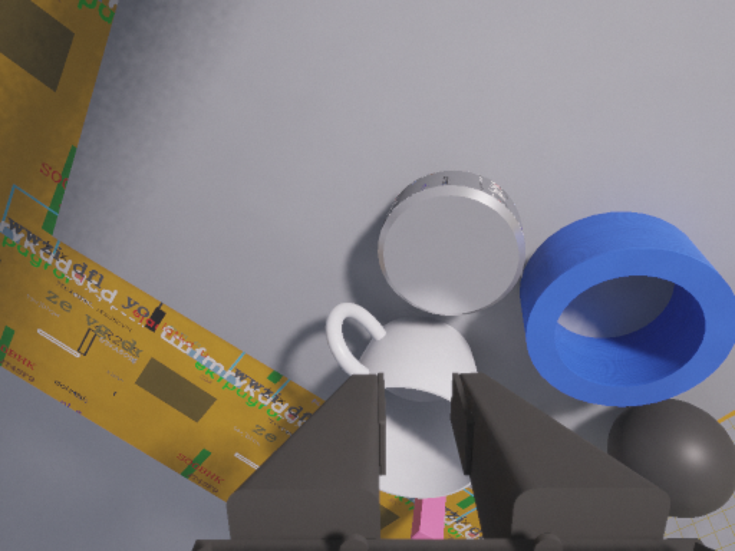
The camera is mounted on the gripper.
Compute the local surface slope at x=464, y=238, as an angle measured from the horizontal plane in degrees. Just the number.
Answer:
0
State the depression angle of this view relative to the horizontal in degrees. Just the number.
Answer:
58
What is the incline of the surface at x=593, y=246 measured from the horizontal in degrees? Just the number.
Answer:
90
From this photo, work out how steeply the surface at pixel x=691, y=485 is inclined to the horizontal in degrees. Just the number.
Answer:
22
